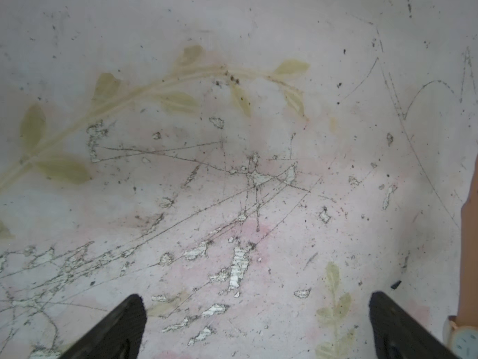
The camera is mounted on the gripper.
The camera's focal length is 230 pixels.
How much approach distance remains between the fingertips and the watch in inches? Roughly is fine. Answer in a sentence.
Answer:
The along-axis distance from the fingertips to the watch works out to 1 in.
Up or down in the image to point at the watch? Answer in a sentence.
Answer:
In the wrist camera frame, the gripper points at the watch by going down.
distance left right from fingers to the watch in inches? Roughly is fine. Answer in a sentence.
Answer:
The lateral move that lines the hand up with the watch is 6 in to the right.
